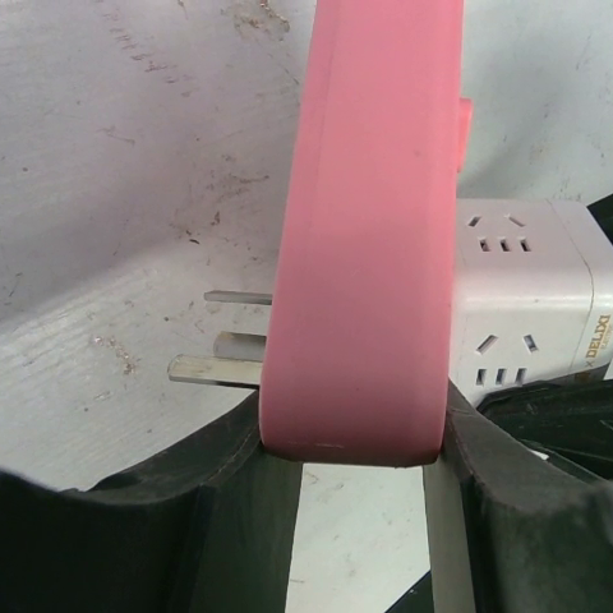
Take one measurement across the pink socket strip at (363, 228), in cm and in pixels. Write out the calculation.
Physical size ≈ 3.1 cm
Edges: (285, 222), (453, 236)
Size in pixels = √((453 − 285)² + (236 − 222)²) = 169 px
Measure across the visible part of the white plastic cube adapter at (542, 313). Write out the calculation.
Physical size ≈ 6.3 cm
Edges: (540, 380), (548, 200)
Size in pixels = √((548 − 540)² + (380 − 200)²) = 180 px
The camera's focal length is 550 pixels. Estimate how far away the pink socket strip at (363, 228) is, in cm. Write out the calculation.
Depth = focal length × physical size / size in pixels = 550 × 3.1 / 169 = 10.1 cm
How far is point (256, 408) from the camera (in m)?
0.109
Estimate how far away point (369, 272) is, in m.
0.099
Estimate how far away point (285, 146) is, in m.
0.217
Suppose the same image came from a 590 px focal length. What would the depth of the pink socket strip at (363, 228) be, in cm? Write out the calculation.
Depth = focal length × physical size / size in pixels = 590 × 3.1 / 169 = 10.8 cm
